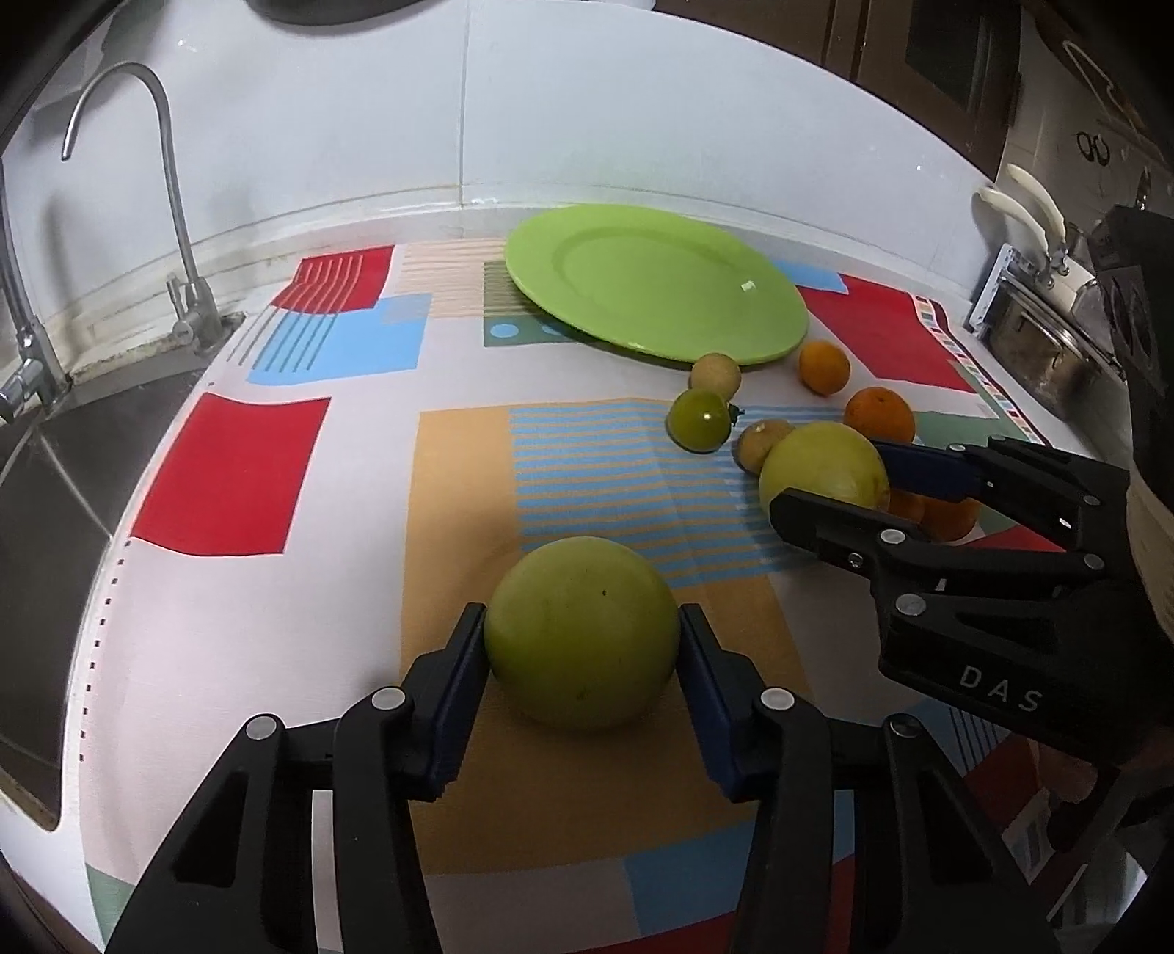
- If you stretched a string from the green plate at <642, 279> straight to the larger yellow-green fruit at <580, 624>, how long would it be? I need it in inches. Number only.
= 11
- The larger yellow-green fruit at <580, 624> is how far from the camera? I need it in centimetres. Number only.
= 9
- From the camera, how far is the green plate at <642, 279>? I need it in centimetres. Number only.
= 30
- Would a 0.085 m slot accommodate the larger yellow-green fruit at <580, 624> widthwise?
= Yes.
